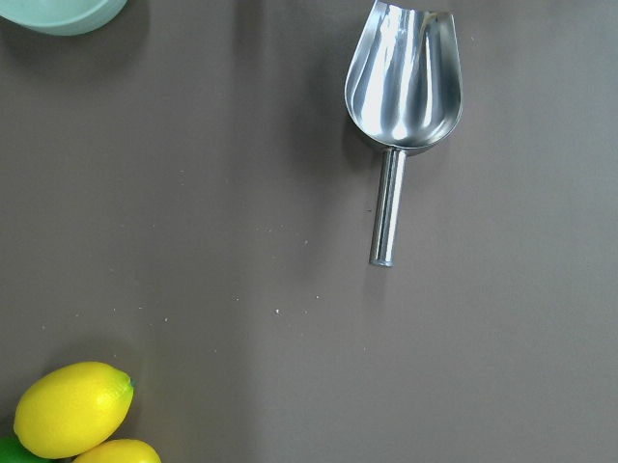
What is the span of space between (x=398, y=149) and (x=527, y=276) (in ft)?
0.560

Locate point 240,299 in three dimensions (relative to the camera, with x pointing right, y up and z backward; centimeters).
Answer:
(-6.1, -6.2, -39.5)

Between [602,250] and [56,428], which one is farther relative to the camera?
[602,250]

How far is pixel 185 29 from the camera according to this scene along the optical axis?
1.330ft

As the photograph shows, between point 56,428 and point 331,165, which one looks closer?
point 56,428

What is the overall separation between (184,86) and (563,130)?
348 mm

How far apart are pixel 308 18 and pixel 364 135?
13.1cm

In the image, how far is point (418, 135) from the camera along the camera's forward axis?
0.379m

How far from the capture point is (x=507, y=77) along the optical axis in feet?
1.349

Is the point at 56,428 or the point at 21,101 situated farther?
the point at 21,101

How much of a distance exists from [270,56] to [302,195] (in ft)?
0.428

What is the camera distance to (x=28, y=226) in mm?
393

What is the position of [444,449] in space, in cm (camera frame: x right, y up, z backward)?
(11.9, -19.4, -39.4)

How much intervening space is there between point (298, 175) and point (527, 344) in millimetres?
256

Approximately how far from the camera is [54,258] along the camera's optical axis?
393 millimetres

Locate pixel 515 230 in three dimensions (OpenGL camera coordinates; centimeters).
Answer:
(18.6, 0.0, -40.5)

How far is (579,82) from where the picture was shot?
0.413m

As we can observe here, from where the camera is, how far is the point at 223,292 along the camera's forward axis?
0.395m

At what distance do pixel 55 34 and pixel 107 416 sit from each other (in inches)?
12.20

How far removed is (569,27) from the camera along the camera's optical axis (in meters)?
0.415

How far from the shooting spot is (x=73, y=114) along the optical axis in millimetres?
399
